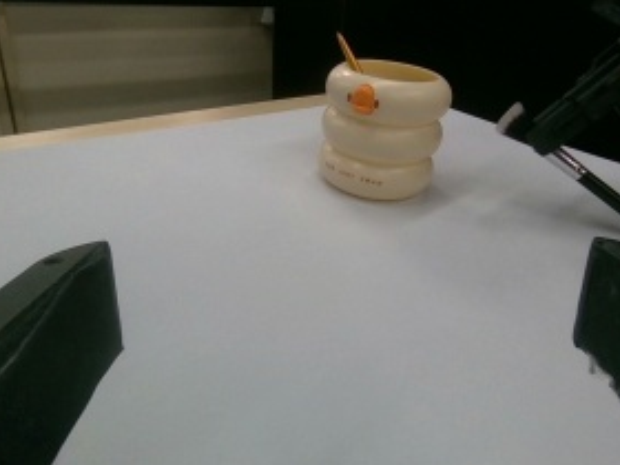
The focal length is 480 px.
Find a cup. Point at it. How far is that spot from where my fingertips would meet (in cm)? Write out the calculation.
Where the fingertips would meet: pixel (340, 258), depth ~ 11.4 cm
Cup: pixel (390, 98), depth ~ 35.4 cm
Forward = object depth - fingertip depth = 35.4 - 11.4 = 24.0 cm
Right of the fingertips ~ 5.8 cm
Down from the fingertips ~ -10.2 cm
Straight-line distance = sqrt(forward**2 + right**2 + down**2) = sqrt(24.0**2 + 5.8**2 + (-10.2)**2) = 26.7 cm
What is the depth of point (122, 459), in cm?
18.4
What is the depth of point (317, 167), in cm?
45.7
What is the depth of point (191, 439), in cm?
19.5
